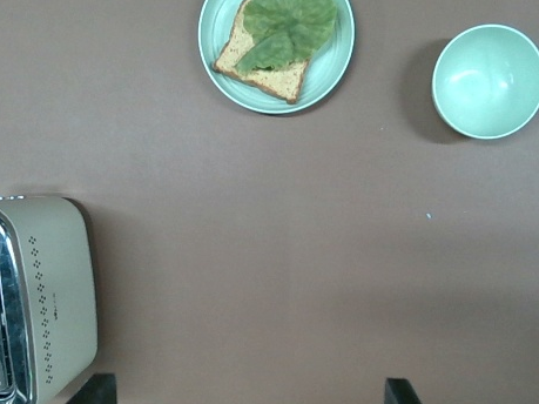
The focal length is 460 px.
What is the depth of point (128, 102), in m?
0.61
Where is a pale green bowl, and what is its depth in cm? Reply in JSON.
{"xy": [489, 75], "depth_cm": 58.2}
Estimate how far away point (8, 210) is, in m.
0.49
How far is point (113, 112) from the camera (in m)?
0.62
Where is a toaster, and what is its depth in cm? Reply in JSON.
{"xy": [8, 257], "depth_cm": 46.6}
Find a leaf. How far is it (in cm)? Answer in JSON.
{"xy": [290, 19], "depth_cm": 57.1}
